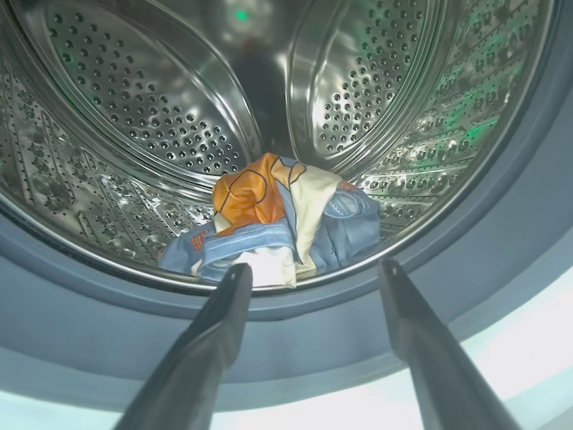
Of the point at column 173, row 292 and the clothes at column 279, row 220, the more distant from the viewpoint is the clothes at column 279, row 220.
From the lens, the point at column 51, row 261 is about 7.6 in away.
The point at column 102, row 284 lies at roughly 8.1 in from the camera.
